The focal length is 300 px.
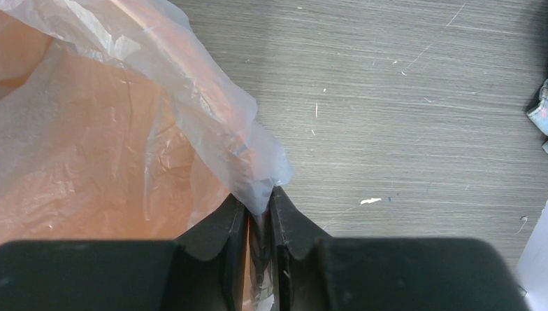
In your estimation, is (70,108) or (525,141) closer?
(70,108)

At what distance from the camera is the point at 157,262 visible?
0.03 metres

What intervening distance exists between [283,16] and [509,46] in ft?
0.90

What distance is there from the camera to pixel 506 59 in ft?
1.22

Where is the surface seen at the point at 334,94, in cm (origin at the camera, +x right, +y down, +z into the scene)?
(7.0, -7.0, 35.4)

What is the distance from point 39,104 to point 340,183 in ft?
1.15

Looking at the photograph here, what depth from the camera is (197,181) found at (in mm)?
293

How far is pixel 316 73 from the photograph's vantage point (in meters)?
0.34

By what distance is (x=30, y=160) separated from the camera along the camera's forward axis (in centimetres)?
29.3

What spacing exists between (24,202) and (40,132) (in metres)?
0.07

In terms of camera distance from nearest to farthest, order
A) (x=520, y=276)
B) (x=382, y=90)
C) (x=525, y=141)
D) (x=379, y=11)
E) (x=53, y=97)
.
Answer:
(x=53, y=97) < (x=379, y=11) < (x=382, y=90) < (x=525, y=141) < (x=520, y=276)

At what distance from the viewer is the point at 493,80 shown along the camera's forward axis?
1.241ft

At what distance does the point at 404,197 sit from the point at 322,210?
11.6 centimetres

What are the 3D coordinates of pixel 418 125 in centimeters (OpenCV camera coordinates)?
(18.1, -3.7, 38.4)

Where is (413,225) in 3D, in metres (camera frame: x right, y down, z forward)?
(0.200, 0.101, 0.440)

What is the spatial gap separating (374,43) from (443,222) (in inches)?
11.07

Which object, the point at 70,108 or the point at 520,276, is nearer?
the point at 70,108

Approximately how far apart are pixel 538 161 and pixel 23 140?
63.9 centimetres

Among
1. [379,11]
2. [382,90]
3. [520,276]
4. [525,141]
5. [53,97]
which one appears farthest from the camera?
[520,276]

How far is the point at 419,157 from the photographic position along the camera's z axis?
0.40 m

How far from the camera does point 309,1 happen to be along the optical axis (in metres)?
0.31

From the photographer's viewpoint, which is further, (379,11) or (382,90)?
(382,90)

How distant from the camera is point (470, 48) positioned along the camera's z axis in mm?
359
